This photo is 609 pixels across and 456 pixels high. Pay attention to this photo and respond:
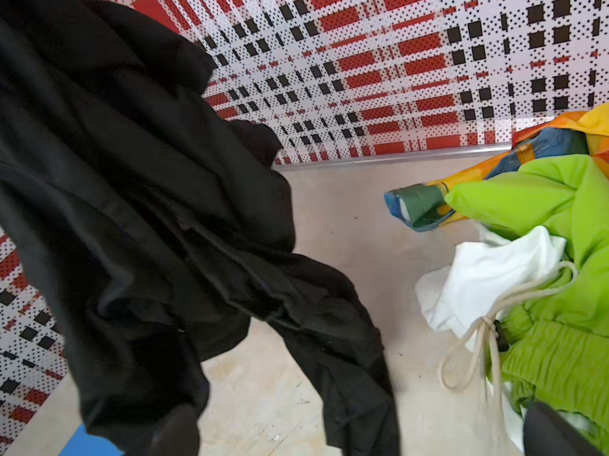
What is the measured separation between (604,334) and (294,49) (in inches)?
23.94

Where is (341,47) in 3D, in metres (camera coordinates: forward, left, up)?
(0.593, -0.067, 0.287)

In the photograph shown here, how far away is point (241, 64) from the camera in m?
0.717

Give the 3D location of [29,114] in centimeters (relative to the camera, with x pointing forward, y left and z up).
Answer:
(19.7, 13.1, 5.2)

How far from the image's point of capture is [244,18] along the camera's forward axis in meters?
0.635

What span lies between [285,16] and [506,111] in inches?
15.65

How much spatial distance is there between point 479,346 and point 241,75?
675 millimetres

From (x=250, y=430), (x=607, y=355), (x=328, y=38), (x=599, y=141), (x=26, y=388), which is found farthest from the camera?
(x=26, y=388)

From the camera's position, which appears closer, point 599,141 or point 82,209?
point 82,209

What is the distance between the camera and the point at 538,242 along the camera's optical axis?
25.6cm

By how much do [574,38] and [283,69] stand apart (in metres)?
0.479

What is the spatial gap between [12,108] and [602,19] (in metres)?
0.581

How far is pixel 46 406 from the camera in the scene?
691mm

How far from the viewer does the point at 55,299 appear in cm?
21.4

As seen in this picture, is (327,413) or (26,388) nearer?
(327,413)

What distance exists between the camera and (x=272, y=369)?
0.484 m

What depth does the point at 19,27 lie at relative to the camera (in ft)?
0.675

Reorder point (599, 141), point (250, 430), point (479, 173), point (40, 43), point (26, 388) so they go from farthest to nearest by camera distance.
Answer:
1. point (26, 388)
2. point (250, 430)
3. point (479, 173)
4. point (599, 141)
5. point (40, 43)

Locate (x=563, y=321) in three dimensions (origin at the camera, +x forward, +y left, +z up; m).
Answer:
(0.217, -0.180, -0.061)

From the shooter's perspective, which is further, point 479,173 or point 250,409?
point 250,409

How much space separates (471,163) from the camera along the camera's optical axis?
1.766ft

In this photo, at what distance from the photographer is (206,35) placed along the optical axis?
27.65 inches

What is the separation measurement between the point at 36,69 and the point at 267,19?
0.499 meters
